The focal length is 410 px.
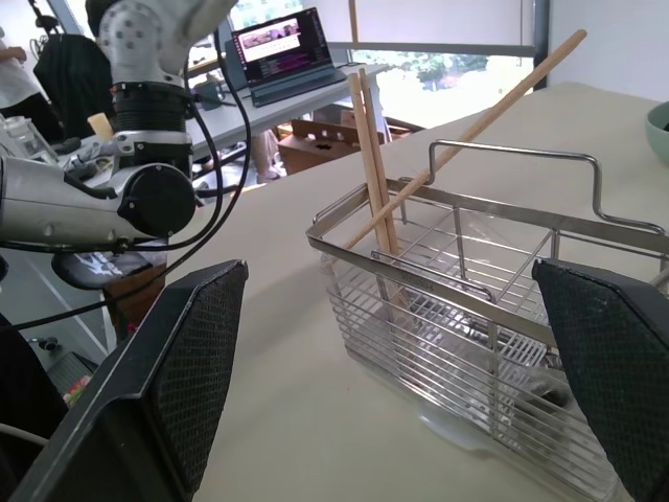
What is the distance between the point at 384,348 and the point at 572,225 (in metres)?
0.157

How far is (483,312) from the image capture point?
19.8 centimetres

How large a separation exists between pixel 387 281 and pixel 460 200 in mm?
81

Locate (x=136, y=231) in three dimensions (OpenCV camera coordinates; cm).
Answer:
(-16.1, -1.5, 34.2)

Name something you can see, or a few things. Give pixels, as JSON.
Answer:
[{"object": "open laptop", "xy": [287, 53]}]

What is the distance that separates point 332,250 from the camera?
263mm

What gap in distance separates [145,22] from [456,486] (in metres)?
0.406

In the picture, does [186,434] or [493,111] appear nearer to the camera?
[186,434]

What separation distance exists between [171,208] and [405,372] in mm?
232

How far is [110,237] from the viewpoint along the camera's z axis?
1.092 feet

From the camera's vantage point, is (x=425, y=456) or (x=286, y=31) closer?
(x=425, y=456)

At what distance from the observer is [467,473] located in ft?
0.856

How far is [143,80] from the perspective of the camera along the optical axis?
1.115 feet

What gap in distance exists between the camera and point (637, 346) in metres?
0.066

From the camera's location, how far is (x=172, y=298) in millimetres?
73

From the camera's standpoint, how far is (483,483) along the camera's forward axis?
254 mm

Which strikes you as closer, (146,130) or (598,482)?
(598,482)

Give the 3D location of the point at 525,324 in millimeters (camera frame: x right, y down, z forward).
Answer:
(88, 34, 185)
